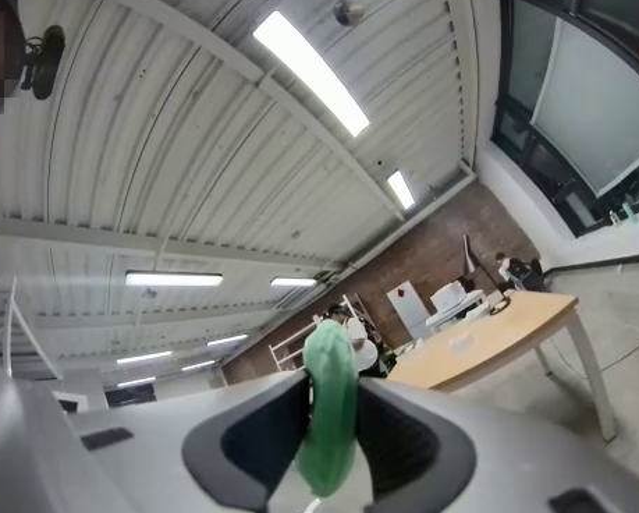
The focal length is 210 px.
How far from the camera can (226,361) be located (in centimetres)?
647.1

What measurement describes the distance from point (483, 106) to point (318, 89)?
8.558ft

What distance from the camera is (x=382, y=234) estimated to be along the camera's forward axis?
502.1cm

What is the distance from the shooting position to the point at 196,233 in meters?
2.41

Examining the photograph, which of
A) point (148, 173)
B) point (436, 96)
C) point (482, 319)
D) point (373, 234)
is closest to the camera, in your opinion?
point (482, 319)

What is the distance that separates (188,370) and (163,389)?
0.97 m

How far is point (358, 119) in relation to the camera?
5.411 feet

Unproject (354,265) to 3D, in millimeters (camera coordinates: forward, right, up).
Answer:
(5052, 848, -219)

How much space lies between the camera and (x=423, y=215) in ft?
14.09

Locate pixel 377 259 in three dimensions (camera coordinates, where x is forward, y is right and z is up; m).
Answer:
(5.052, 1.445, -0.081)

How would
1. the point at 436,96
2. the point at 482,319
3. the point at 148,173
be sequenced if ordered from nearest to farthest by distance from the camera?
the point at 482,319
the point at 148,173
the point at 436,96

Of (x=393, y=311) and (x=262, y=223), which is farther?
(x=393, y=311)

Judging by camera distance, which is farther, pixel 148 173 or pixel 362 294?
pixel 362 294

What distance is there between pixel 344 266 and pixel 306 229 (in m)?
2.15

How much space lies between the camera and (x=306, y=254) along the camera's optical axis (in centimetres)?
426.9

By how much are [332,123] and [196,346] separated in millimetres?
6138

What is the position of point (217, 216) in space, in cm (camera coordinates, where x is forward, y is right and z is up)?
(236.7, -120.8, 47.6)

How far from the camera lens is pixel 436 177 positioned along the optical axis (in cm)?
391.3

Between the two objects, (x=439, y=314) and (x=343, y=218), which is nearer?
(x=439, y=314)

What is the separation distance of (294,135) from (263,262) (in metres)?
2.00

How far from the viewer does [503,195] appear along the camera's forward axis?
3.27 meters

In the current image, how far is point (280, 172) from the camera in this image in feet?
7.42

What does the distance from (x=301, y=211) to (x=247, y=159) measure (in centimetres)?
121.6
